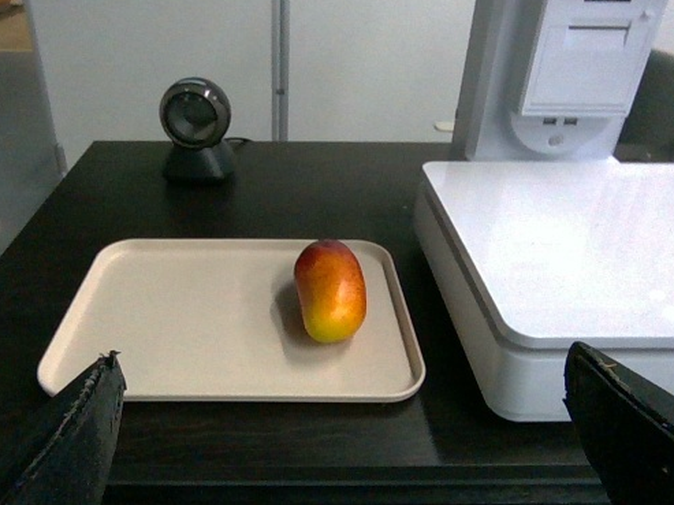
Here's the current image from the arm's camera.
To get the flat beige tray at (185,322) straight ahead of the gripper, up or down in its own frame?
Down

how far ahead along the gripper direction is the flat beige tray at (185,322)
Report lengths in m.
Approximately 0.312 m

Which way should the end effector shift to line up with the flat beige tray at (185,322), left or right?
Left

